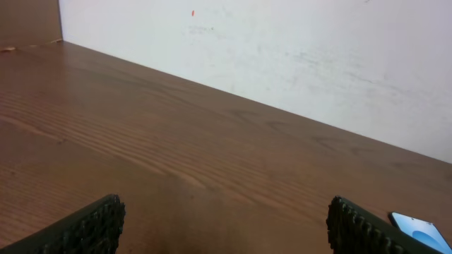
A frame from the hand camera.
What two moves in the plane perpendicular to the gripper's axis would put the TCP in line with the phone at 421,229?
11.8in to the right; 8.9in down
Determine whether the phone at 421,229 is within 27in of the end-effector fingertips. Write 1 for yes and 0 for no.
1
